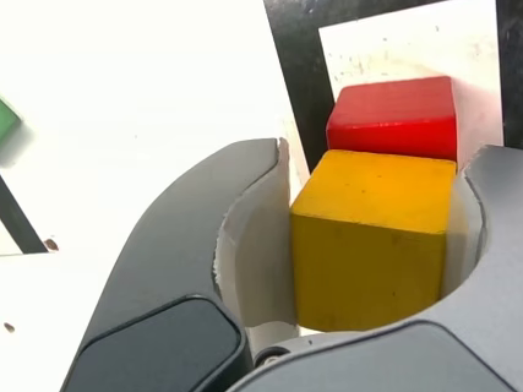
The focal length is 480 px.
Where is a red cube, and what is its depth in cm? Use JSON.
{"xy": [404, 118], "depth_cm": 14.5}
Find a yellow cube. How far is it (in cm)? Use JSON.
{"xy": [371, 212], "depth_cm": 11.4}
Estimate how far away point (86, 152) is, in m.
0.234
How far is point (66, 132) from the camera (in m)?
0.231
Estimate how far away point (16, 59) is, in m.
0.216
